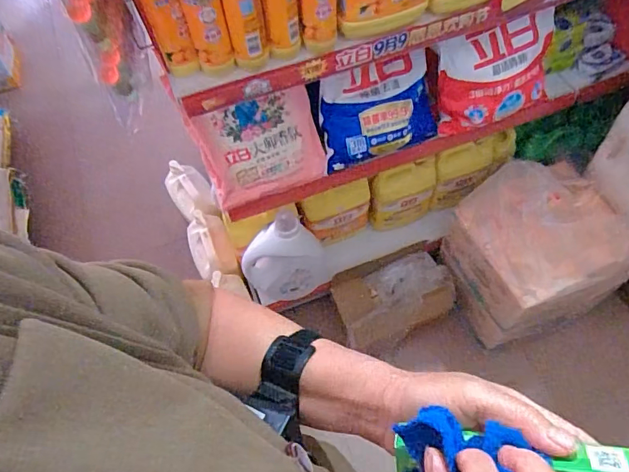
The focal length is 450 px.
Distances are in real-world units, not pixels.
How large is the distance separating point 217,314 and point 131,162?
1.58 m

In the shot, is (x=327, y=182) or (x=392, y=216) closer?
(x=327, y=182)

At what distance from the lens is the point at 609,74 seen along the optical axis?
106.3 centimetres

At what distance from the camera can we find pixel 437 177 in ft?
4.00

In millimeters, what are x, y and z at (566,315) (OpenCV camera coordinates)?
(736, 233, 1308)

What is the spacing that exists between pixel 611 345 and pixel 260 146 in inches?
46.19

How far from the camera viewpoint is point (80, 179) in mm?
1811

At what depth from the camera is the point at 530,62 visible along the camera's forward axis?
35.59 inches

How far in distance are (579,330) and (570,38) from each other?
81.5 centimetres

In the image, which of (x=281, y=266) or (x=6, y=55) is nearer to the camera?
(x=281, y=266)

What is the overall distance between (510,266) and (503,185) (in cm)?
18.7

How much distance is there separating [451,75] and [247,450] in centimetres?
86.2

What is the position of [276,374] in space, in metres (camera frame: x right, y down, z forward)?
(-0.030, 0.110, 0.353)

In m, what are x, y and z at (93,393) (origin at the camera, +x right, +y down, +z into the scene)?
(-0.099, 0.071, 0.202)

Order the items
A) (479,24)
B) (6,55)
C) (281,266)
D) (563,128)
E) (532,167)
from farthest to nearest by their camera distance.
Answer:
(6,55), (563,128), (281,266), (532,167), (479,24)

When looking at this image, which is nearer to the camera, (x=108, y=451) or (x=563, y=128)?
(x=108, y=451)

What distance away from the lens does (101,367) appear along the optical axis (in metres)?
0.21

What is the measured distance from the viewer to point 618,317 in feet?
4.28

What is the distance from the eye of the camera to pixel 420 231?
1293mm

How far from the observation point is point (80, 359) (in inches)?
8.01

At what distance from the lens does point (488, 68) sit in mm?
889

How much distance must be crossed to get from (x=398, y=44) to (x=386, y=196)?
1.714 feet

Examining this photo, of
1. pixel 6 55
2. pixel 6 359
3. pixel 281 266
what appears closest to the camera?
pixel 6 359
